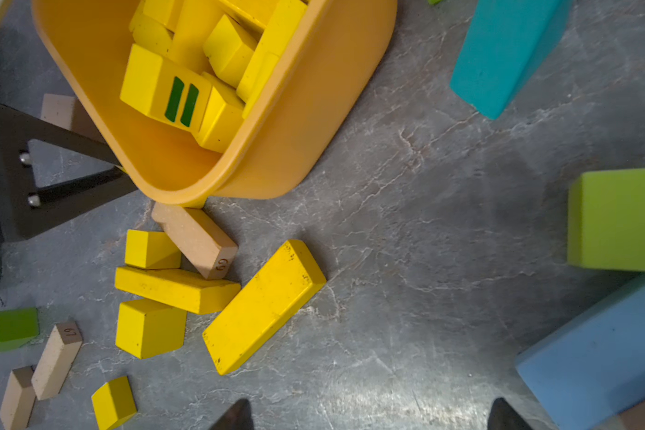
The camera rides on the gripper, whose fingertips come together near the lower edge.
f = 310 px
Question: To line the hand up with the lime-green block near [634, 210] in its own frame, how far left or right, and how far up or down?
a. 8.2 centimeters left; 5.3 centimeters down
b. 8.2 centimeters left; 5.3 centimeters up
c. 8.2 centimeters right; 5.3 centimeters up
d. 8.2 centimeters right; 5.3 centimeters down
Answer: c.

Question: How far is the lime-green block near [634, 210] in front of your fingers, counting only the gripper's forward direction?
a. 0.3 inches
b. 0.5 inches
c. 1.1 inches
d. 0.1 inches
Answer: c.

